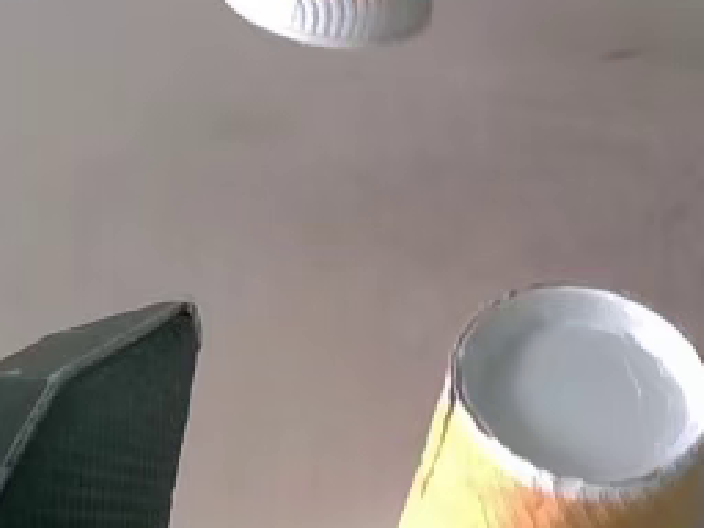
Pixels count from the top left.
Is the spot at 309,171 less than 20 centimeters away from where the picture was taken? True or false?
false
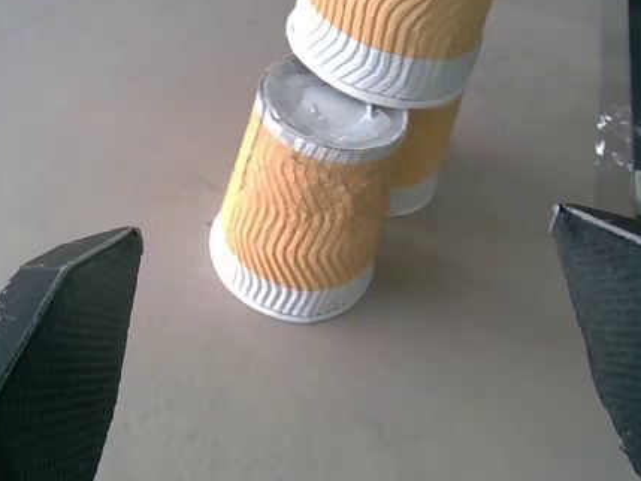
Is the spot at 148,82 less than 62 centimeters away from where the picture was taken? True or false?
true
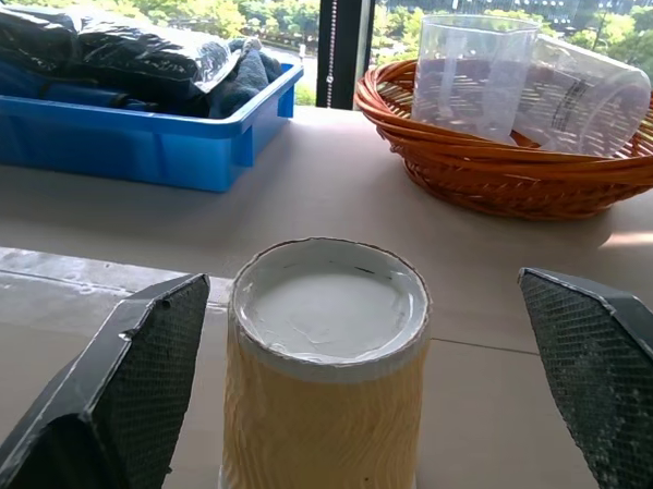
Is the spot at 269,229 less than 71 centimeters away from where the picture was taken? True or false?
true
